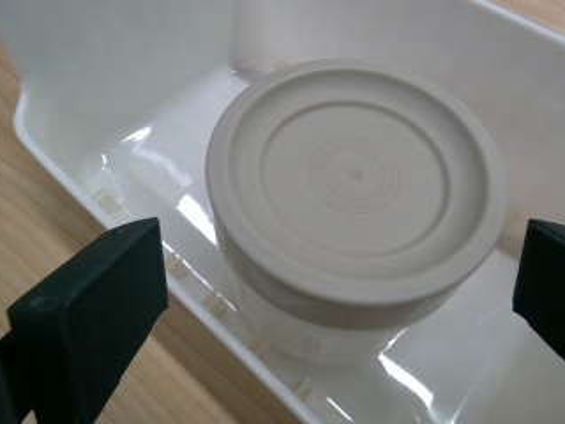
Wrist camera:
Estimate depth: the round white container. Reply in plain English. 10.4cm from the camera.
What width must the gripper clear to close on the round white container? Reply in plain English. Around 7.3cm, I'd say.
